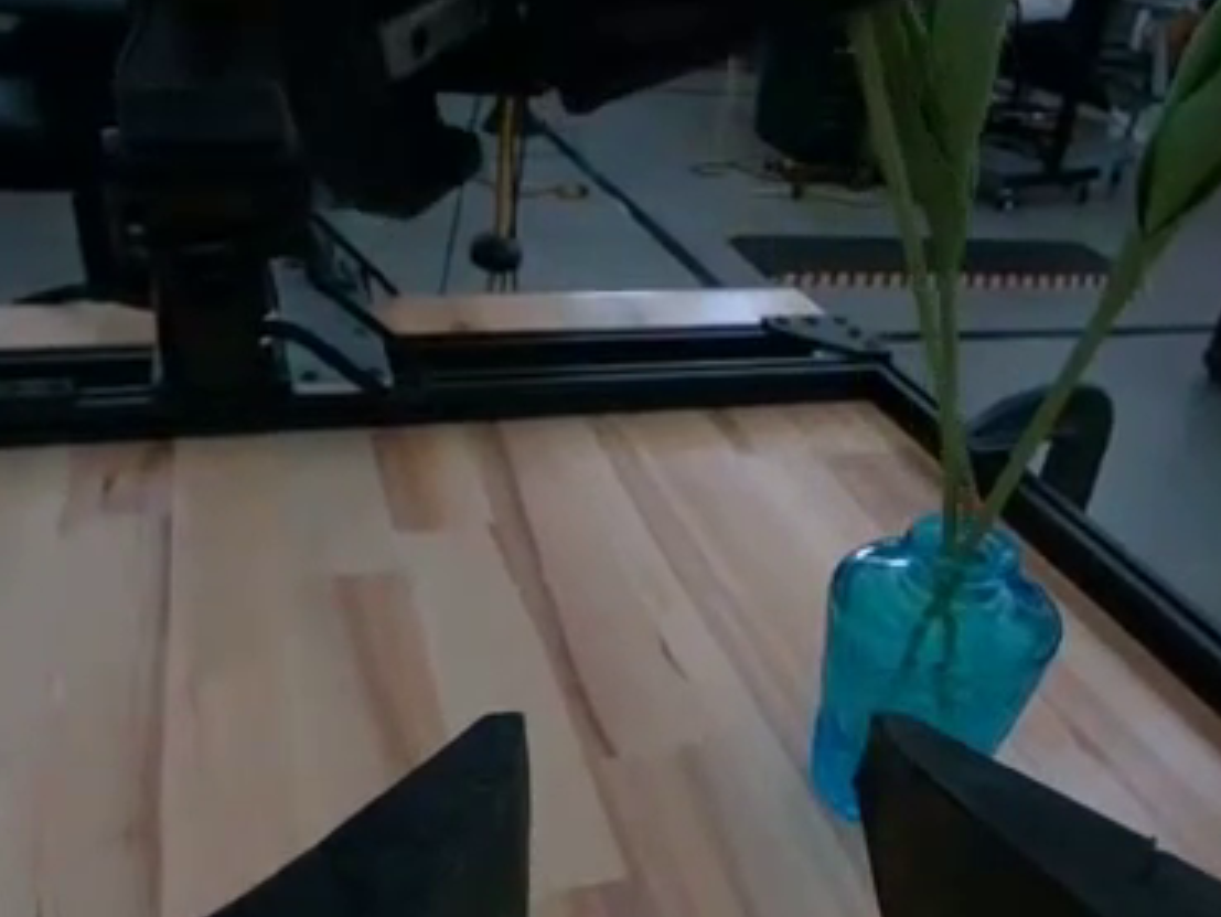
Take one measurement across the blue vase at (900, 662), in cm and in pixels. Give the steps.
Physical size ≈ 7.6 cm
Edge pixels: (821, 701), (1045, 594)
Size in pixels = sqrt((1045 - 821)^2 + (701 - 594)^2) = 248 px
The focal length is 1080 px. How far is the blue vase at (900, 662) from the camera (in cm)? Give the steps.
Depth = focal length * physical size / size in pixels = 1080 * 7.6 / 248 = 33.1 cm
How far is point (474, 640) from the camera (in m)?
0.411
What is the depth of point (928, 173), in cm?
24.4
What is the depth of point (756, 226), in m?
3.632
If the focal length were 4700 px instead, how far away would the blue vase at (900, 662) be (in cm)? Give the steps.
Depth = focal length * physical size / size in pixels = 4700 * 7.6 / 248 = 144.0 cm
